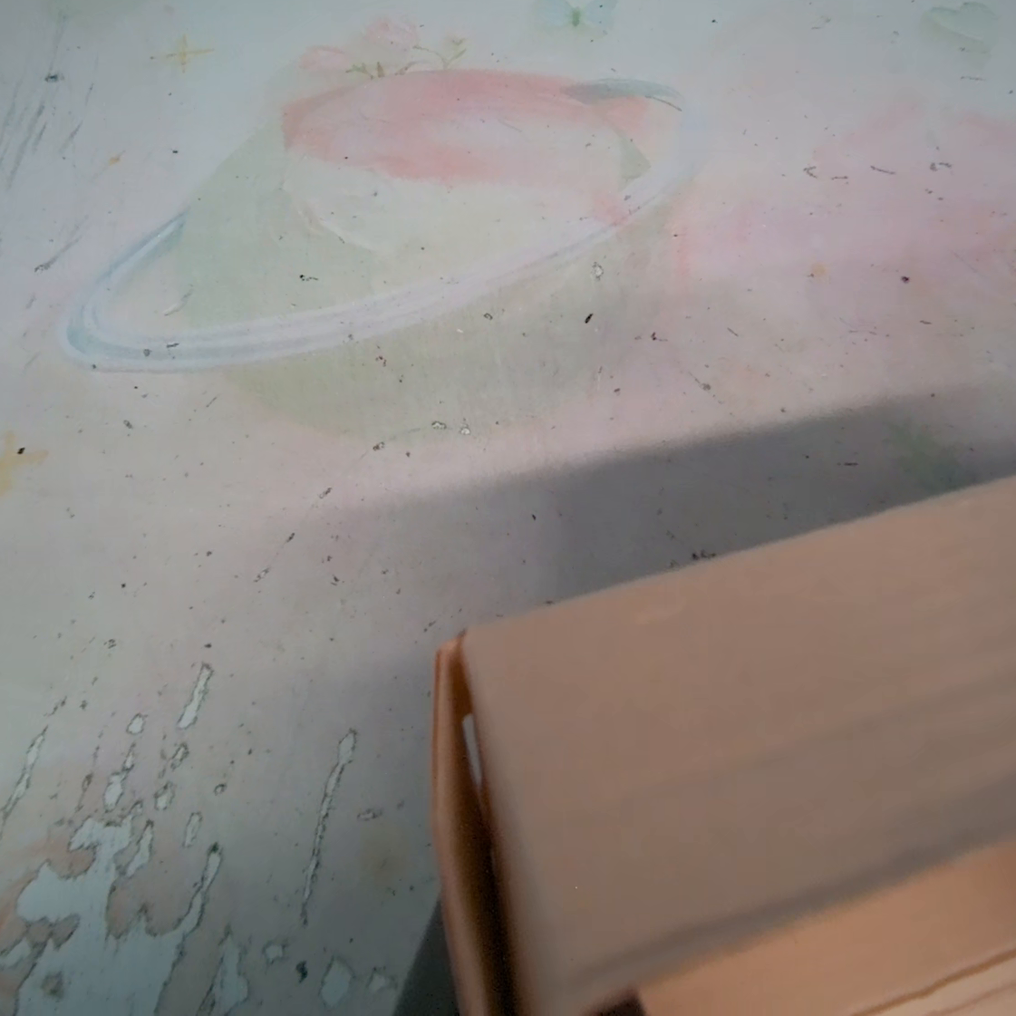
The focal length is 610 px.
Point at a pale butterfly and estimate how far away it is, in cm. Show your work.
Position in the image: (555, 13)
Endpoints: (534, 12), (613, 16)
Span in the image = √((613 − 534)² + (16 − 12)²) = 79 px
True span ≈ 4.2 cm
Depth = focal length × true span ÷ span in the image = 610 × 4.2 ÷ 79 = 32.4 cm
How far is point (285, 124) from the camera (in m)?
0.281
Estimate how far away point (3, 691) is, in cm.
17.5
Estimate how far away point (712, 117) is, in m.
0.282
